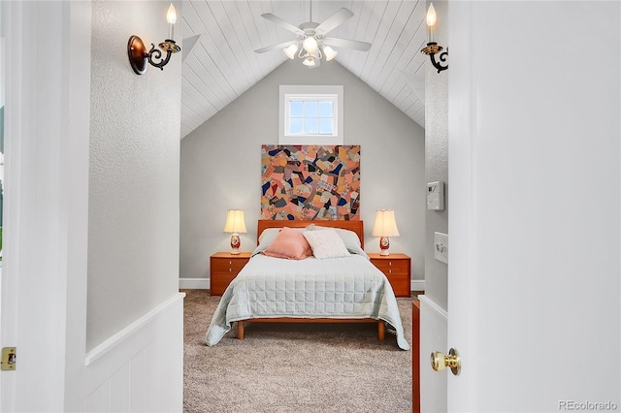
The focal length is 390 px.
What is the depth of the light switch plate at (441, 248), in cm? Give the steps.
Edge pixels: (441, 232), (441, 262)
Real size ≈ 11.1 cm
Size in the image = 262 - 232 = 30 px
Depth = focal length × real size / size in the image = 390 × 11.1 / 30 = 144.3 cm
